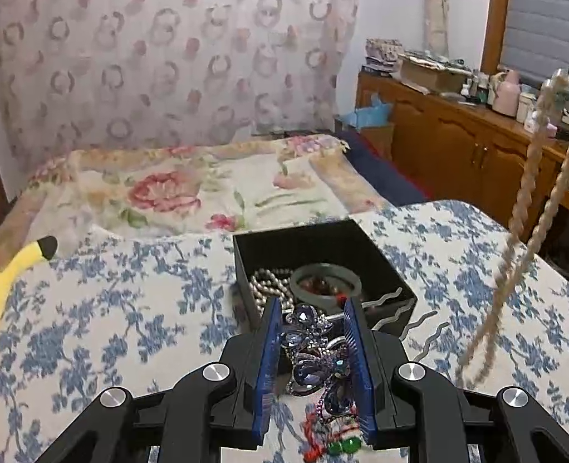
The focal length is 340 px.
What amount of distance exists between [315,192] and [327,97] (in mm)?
1306

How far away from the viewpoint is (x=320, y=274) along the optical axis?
0.348 m

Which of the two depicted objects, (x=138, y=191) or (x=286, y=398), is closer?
(x=286, y=398)

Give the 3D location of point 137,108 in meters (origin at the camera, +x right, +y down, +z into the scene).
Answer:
(-0.890, -0.719, 1.817)

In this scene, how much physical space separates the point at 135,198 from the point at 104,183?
184 mm

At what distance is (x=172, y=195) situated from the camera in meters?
1.071

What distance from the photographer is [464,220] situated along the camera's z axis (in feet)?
1.554

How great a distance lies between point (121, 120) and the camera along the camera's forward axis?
1814mm

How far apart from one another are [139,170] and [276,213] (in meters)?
0.599

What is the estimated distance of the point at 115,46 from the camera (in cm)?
156.9

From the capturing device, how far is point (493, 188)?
52.76 inches

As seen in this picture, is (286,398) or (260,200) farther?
(260,200)

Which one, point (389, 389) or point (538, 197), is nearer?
point (389, 389)

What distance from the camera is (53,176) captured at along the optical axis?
105.2 cm

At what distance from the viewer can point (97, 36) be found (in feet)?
4.899

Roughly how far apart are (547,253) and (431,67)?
112.1cm

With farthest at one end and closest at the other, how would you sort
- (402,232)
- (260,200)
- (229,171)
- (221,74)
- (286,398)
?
1. (221,74)
2. (229,171)
3. (260,200)
4. (402,232)
5. (286,398)

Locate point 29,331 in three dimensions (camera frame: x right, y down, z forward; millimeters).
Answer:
(-263, 102, 267)

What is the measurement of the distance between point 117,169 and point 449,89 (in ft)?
5.492

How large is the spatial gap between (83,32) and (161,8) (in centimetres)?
47.6

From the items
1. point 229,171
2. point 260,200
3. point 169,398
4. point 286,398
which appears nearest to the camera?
point 169,398

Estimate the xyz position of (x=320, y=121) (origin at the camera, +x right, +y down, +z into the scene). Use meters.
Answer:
(0.238, -0.746, 2.243)

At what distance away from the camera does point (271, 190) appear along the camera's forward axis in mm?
1134
